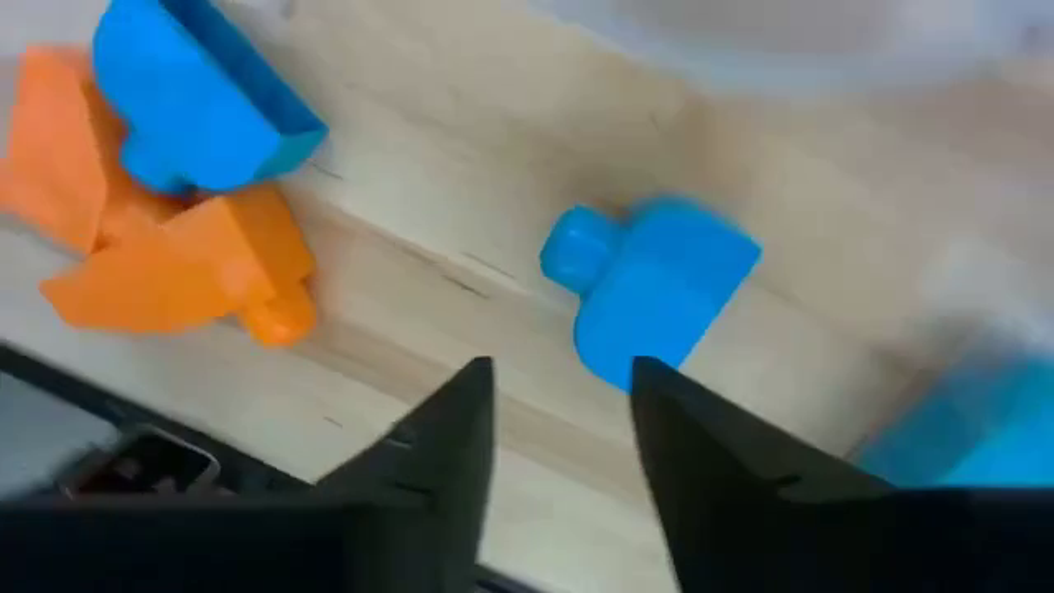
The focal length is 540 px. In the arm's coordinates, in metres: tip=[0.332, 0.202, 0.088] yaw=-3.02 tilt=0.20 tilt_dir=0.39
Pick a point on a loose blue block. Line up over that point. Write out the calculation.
Loose blue block: pixel (657, 292)
Where the gripper would land: (600, 266)
Offset right in the image ~ 0.018 m
Offset up in the image ~ -0.006 m
Image right, in the arm's axes = (cos(yaw), sin(yaw)) = (cos(-3.02), sin(-3.02)) = (-0.993, -0.121)
Image up, in the arm's axes = (-sin(yaw), cos(yaw)) = (0.121, -0.993)
Move = offset right * image right + offset up * image up = 0.018 * (-0.993, -0.121) + (-0.006) * (0.121, -0.993) = (-0.019, 0.004) m
Goal = tip + move = (0.332, 0.202) + (-0.019, 0.004) = (0.313, 0.206) m
Length of the move = sqrt((-0.019)**2 + 0.004**2) = 0.019 m
Lined up before moving (within 0.02 m)? 0.019 < 0.02, so yes
